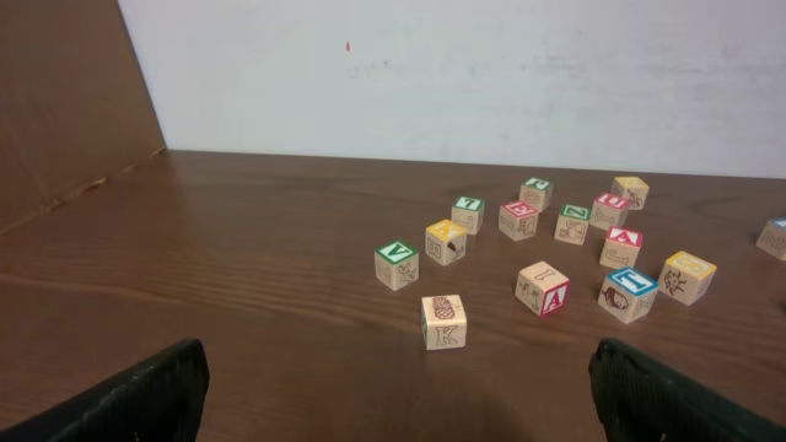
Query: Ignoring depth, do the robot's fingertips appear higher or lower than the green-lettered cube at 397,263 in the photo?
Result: Lower.
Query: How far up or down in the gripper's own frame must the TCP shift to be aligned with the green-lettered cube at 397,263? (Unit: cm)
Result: Down 12 cm.
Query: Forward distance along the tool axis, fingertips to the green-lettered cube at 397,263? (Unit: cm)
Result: Approximately 23 cm.
